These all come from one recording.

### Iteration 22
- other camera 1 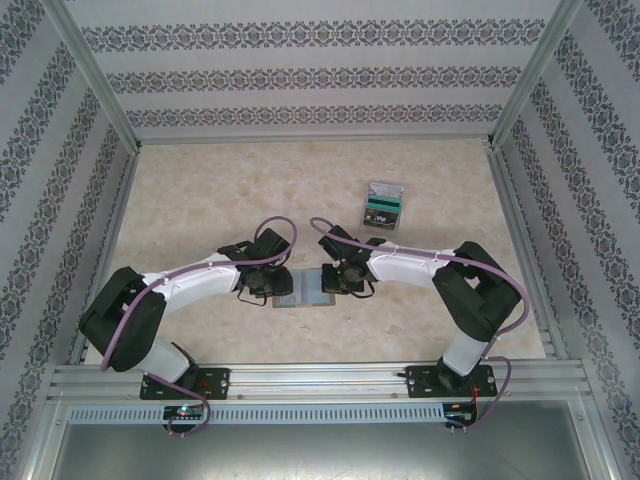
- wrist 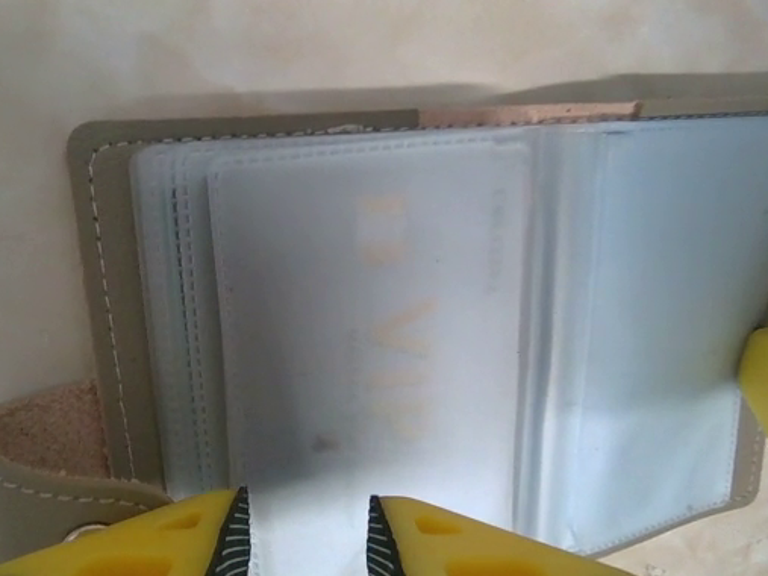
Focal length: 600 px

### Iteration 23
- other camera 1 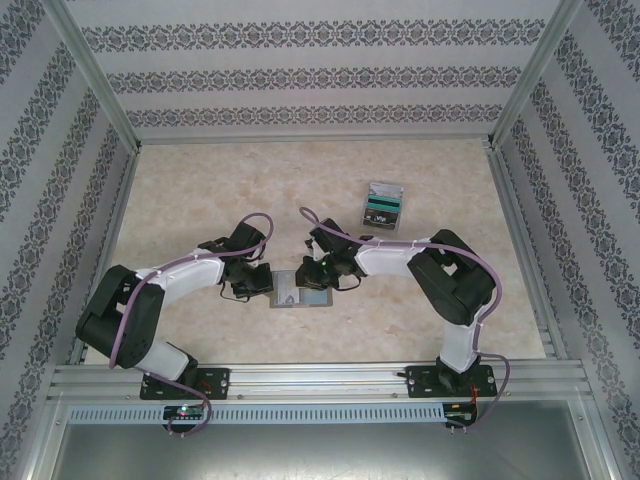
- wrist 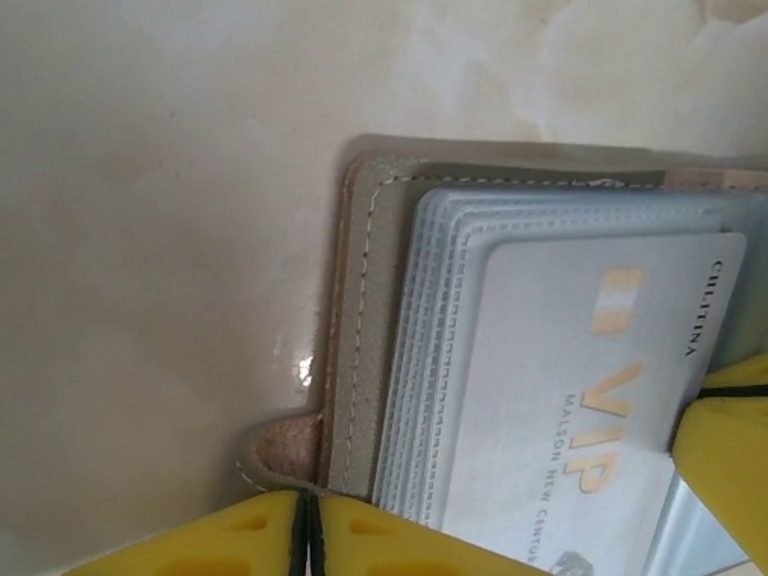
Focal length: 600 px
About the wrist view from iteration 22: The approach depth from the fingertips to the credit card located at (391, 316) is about 2 cm.
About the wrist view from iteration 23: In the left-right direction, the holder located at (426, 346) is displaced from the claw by 2 cm to the right.
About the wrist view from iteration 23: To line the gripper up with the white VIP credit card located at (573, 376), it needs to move 4 cm to the right.
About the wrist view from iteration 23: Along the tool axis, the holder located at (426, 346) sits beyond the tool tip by 1 cm.
